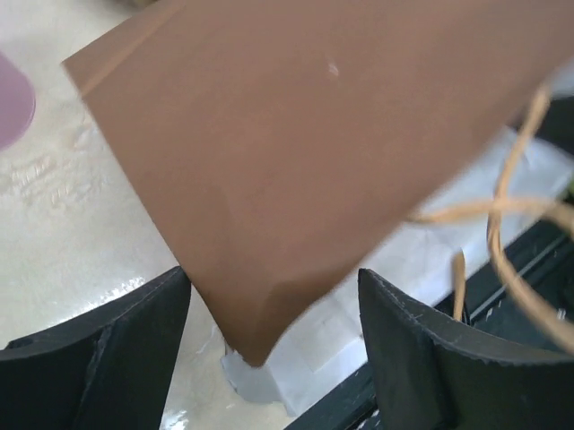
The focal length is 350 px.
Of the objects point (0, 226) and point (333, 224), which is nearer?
point (333, 224)

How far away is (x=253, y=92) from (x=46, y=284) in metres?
0.285

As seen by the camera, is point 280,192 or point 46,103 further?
point 46,103

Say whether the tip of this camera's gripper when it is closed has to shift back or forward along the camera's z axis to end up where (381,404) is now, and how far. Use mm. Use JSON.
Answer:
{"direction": "back", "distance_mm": 35}

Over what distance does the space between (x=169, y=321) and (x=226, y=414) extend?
0.244 meters

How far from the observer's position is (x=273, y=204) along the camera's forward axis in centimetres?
14.1

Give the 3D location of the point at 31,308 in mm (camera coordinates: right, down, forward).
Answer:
(-233, 81, 308)

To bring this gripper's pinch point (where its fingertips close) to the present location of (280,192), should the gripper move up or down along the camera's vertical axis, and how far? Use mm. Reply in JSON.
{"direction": "up", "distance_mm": 35}

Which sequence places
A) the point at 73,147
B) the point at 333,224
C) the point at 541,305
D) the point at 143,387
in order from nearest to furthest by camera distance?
the point at 143,387 → the point at 333,224 → the point at 73,147 → the point at 541,305

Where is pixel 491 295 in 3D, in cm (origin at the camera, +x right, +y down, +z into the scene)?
(22.1, 8.6, 38.5)

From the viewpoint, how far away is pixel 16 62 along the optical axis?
34.7 centimetres

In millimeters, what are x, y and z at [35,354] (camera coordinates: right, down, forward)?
(-47, 25, 63)

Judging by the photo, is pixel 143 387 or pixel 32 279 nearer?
pixel 143 387

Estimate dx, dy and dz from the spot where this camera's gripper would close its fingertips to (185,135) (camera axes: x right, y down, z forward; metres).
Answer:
(-0.039, -0.061, 0.005)

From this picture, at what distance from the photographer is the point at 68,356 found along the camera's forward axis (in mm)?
67

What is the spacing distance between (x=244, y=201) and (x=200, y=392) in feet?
0.824

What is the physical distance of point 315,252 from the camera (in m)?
0.134

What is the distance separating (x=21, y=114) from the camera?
325 millimetres

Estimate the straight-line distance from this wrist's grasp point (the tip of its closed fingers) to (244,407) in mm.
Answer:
233

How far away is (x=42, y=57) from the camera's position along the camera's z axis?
1.157ft

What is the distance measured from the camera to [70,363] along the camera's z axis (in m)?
0.067

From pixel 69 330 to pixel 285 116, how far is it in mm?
110

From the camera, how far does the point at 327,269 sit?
13.3 cm

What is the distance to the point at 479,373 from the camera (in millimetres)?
55

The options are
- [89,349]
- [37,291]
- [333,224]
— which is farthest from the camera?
[37,291]

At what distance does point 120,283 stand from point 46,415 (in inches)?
11.37
